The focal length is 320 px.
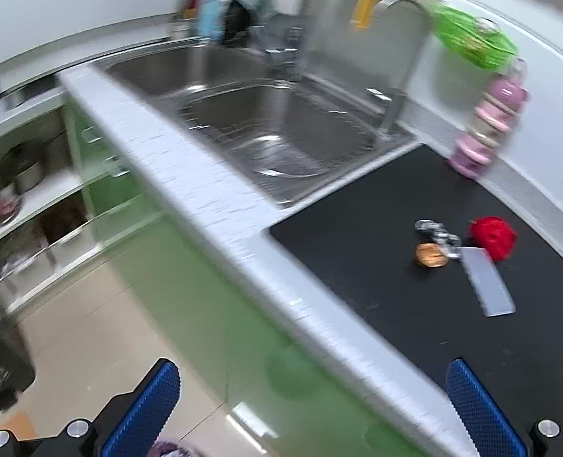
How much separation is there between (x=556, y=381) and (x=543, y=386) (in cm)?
3.6

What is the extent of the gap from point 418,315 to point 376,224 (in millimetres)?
134

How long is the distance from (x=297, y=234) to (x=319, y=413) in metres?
0.259

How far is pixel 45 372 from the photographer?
86.3 cm

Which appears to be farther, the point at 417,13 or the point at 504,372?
the point at 417,13

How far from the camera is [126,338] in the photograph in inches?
40.58

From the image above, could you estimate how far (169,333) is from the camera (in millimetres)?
969

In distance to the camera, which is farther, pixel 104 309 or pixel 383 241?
pixel 104 309

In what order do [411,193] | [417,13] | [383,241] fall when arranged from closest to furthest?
[383,241]
[411,193]
[417,13]

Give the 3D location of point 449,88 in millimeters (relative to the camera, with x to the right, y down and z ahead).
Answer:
(343, -310, 570)

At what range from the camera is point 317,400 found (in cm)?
37.2

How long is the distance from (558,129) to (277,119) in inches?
24.02

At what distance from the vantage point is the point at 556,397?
25.1cm

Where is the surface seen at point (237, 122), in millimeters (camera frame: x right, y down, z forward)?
(-102, -241, 701)

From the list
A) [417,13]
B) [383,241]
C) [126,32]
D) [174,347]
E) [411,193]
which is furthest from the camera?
[174,347]

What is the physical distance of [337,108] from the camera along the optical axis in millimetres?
647

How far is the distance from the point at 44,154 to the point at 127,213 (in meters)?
0.707

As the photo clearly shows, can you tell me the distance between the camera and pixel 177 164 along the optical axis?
16.44 inches

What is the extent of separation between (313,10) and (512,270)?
74.9 centimetres

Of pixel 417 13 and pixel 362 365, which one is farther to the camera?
pixel 417 13

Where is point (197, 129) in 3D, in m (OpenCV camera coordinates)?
(-0.136, -0.161, 0.488)

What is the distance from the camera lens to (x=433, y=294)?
1.099 feet

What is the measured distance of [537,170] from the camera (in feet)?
1.623
